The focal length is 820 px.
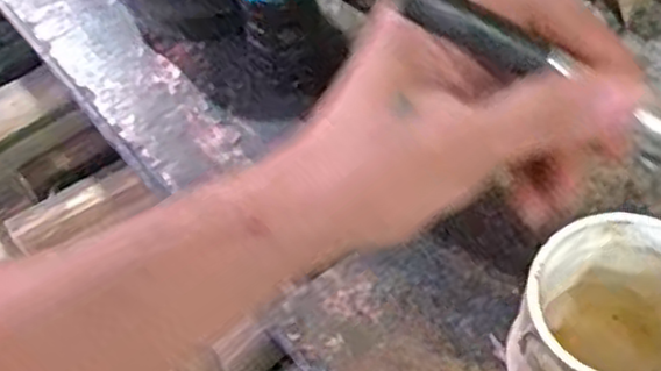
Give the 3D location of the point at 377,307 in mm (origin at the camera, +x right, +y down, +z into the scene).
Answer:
(31, 80, 531)

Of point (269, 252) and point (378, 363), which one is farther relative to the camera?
point (378, 363)

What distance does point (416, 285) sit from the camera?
20.98 inches

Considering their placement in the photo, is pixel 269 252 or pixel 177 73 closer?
pixel 269 252

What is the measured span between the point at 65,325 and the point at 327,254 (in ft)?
0.338

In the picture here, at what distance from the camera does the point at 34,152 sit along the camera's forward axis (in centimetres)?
96.2

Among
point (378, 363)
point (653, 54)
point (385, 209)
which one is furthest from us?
point (653, 54)

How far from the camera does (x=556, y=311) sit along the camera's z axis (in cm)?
46.9

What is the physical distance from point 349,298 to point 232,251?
0.233m

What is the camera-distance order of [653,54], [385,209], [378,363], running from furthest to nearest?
[653,54], [378,363], [385,209]

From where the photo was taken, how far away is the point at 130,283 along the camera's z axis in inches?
12.53

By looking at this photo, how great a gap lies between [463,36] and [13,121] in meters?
0.763

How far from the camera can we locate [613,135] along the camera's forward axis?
0.273 m

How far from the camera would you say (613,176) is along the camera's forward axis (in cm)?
56.5

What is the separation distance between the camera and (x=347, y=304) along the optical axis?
53.2 centimetres

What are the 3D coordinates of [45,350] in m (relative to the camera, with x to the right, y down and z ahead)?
(-0.109, 0.064, 0.325)

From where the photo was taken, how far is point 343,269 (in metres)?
0.541

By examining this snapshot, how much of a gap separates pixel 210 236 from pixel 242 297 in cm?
3.2

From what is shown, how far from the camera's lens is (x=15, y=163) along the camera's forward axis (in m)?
0.953

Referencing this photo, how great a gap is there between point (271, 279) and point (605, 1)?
0.443m

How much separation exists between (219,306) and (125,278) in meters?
0.037

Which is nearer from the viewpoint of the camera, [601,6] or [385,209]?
[385,209]

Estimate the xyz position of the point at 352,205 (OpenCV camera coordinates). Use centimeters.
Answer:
(0.8, 0.7, 29.6)
